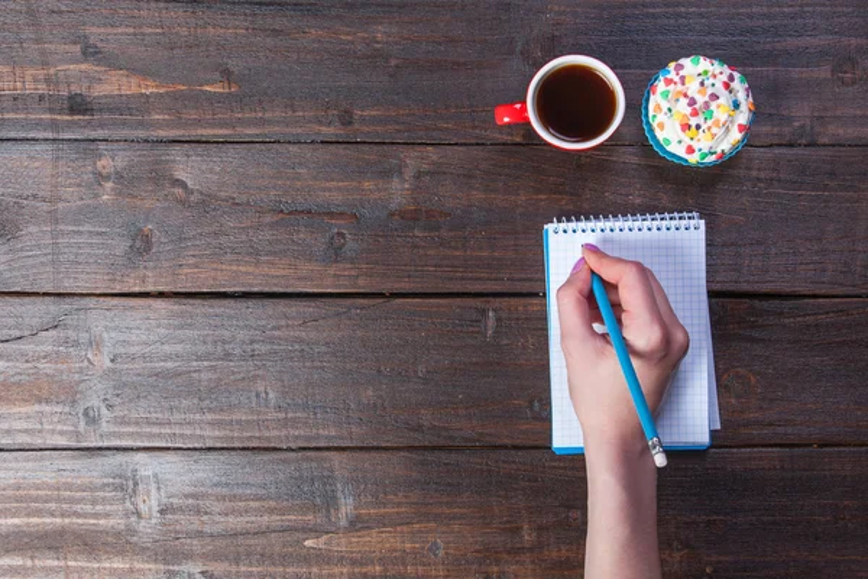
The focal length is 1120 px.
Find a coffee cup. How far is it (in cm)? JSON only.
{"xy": [570, 103], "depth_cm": 91.1}
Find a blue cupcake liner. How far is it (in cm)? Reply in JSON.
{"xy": [669, 152], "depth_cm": 91.4}
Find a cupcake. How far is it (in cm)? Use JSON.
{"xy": [698, 112], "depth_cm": 88.0}
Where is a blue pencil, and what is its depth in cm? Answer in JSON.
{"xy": [628, 371], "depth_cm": 84.8}
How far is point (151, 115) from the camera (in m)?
0.948
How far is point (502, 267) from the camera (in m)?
0.948
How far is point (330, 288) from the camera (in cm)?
95.1
